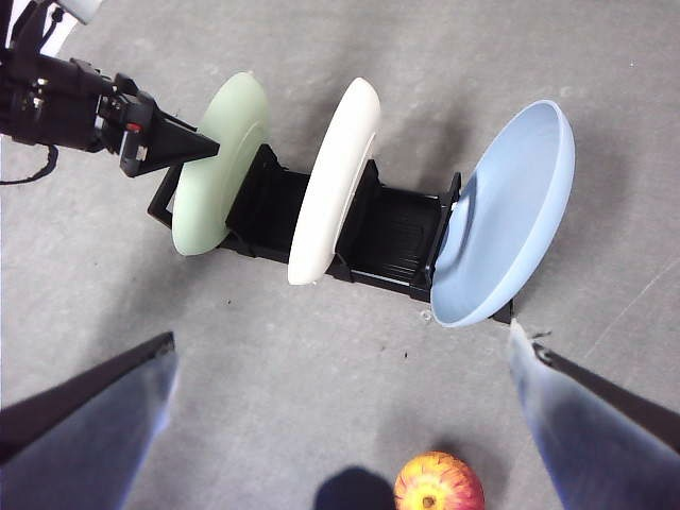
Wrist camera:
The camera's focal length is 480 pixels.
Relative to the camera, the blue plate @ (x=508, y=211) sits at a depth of 414 millimeters.
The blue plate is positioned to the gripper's right.
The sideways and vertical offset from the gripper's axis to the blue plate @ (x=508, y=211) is 139 millimeters right and 44 millimeters down.
